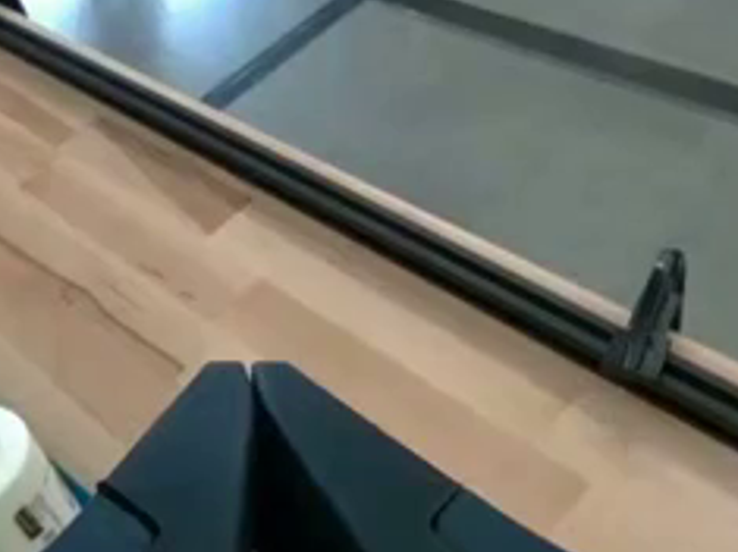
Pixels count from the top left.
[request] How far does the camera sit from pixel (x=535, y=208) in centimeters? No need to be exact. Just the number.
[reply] 180
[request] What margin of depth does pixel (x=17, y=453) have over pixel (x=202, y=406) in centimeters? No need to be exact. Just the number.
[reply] 28
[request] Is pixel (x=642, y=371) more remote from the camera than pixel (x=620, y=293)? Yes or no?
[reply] no
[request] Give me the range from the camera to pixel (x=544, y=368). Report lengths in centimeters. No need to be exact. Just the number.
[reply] 54
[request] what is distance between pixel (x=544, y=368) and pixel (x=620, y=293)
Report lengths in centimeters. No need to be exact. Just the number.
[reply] 115
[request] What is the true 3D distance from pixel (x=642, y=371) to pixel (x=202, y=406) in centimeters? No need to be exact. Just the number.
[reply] 44
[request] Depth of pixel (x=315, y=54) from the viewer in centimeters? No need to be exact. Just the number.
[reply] 220
